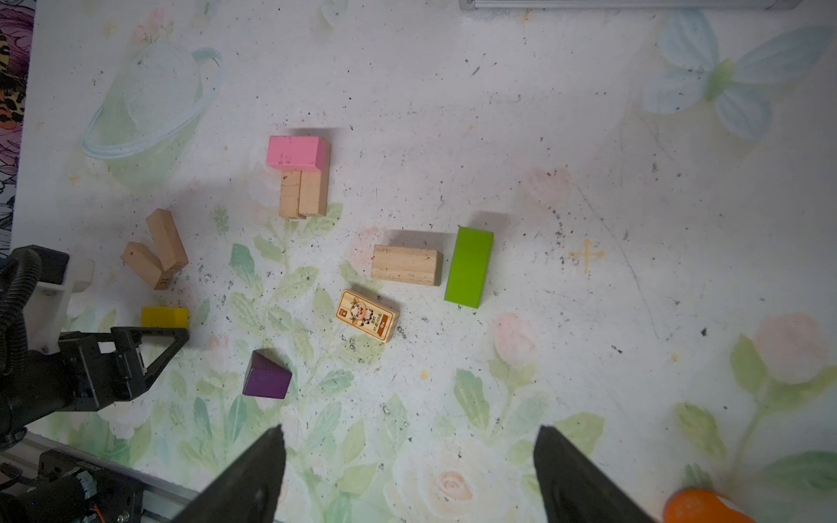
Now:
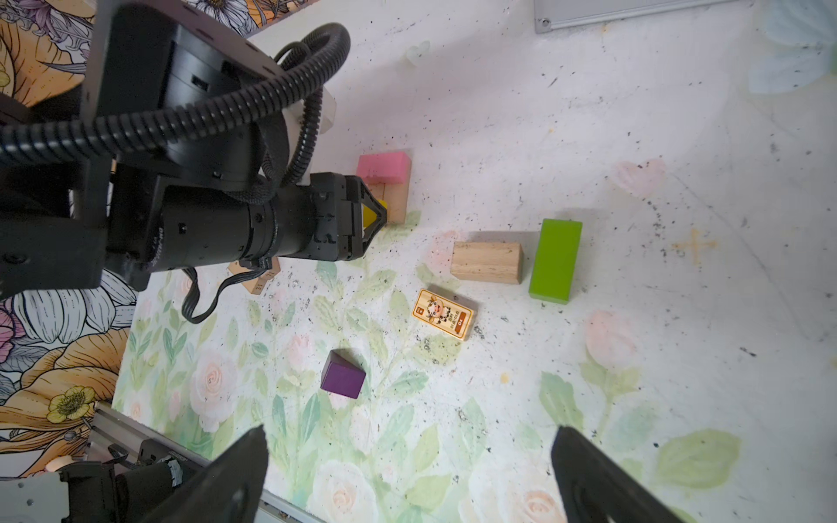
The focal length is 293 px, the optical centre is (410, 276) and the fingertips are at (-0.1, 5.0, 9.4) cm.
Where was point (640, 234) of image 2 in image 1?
[544, 242]
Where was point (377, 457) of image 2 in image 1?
[307, 452]
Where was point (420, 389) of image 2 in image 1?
[346, 387]
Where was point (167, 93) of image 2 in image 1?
out of view
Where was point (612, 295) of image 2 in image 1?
[518, 298]
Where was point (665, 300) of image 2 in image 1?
[560, 304]
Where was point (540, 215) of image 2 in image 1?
[459, 218]
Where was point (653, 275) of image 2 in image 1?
[552, 280]
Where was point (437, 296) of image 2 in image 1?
[360, 298]
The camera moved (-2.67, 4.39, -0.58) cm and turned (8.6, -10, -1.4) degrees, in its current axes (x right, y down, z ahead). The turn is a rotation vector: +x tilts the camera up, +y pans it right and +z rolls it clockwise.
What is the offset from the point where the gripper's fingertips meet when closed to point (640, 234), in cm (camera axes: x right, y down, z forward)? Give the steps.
Match in image 1: (544, 242)
Lens distortion: small
With the camera's turn undone = (544, 242) rotated by (-8.6, 10, 1.4) degrees = (611, 289)
Shift in y = 289 - 234 = 55 px
Pixels from centre = 289 - 276 = 13 px
Depth = (focal length × move down - pixels from centre × move ahead) / shift = (293 × 4.39 - 13 × (-0.58)) / 55 = (1286.27 - (-7.54)) / 55 = 1293.81 / 55 = 23.5 cm
Right of the camera ≈ 18.4 cm
Down from the camera ≈ -3.2 cm
From the fingertips = (right, down, depth) - fingertips = (18.4, -3.2, 23.5) - (-0.1, 5.0, 9.4) = (18.5, -8.2, 14.1) cm
Would the fingertips close on that exact spot? no
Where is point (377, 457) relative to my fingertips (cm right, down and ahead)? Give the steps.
Match in image 1: (307, 452)
Lens distortion: small
With the camera's turn undone = (307, 452) rotated by (-8.6, 10, 1.4) degrees = (349, 505)
Shift in y = 505 - 457 = 48 px
Pixels from centre = 505 - 276 = 229 px
Depth = (focal length × move down - pixels from centre × move ahead) / shift = (293 × 4.39 - 229 × (-0.58)) / 48 = (1286.27 - (-132.82)) / 48 = 1419.09 / 48 = 29.6 cm
Right of the camera ≈ -3.3 cm
Down from the camera ≈ 17.0 cm
From the fingertips = (right, down, depth) - fingertips = (-3.3, 17.0, 29.6) - (-0.1, 5.0, 9.4) = (-3.2, 12.0, 20.2) cm
Would the fingertips close on that exact spot? no
